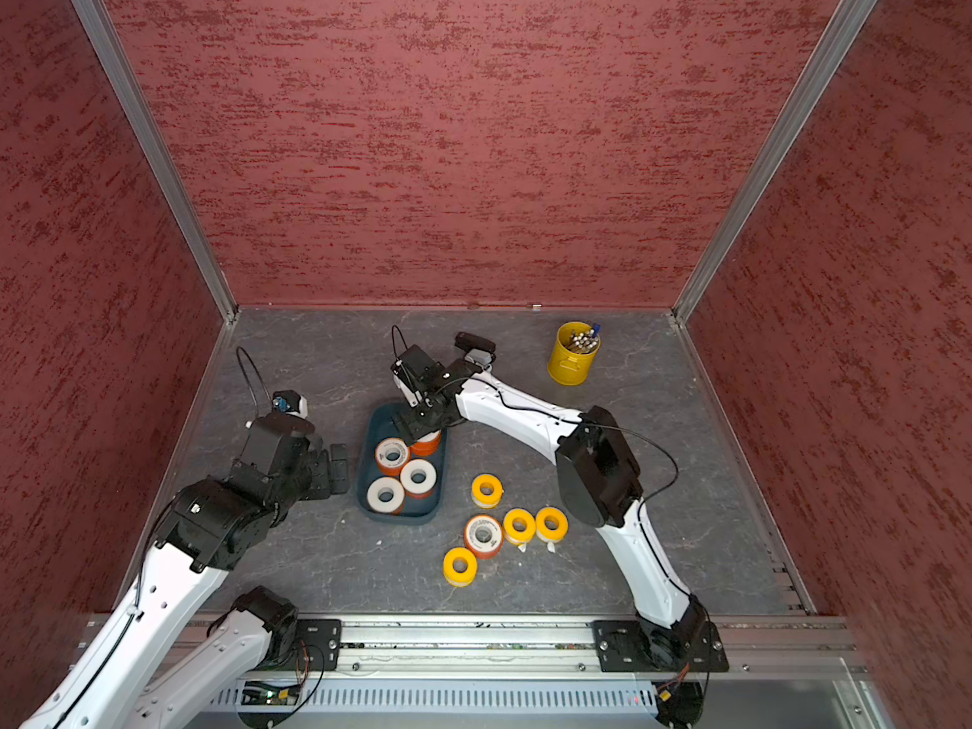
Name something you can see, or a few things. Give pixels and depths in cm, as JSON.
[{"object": "aluminium front rail", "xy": [370, 647], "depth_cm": 76.8}, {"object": "yellow pen cup", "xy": [577, 342], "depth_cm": 94.3}]
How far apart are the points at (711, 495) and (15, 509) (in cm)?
114.1
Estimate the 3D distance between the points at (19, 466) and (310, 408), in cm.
49.5
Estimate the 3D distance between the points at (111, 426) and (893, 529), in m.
1.255
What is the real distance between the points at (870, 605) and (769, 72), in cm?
89.3
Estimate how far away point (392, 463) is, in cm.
93.0
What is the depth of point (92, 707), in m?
0.388
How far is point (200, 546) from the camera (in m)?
0.445
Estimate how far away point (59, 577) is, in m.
0.711
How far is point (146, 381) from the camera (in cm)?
92.2
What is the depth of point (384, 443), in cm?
96.1
